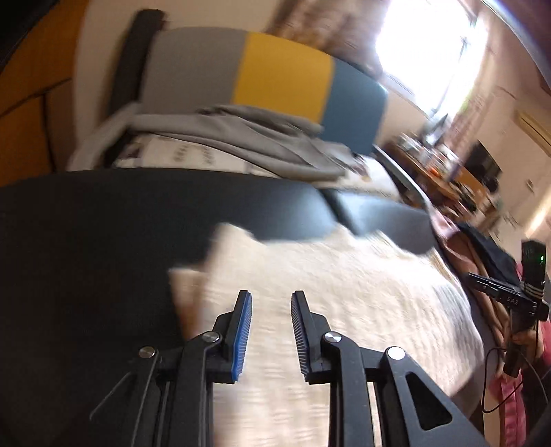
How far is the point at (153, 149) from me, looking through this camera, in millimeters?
503 millimeters
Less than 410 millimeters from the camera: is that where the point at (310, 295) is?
yes
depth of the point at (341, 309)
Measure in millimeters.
185 millimeters
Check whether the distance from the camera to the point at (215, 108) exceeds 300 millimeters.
yes
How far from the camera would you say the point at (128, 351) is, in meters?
0.142 meters
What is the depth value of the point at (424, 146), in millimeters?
1202 millimeters
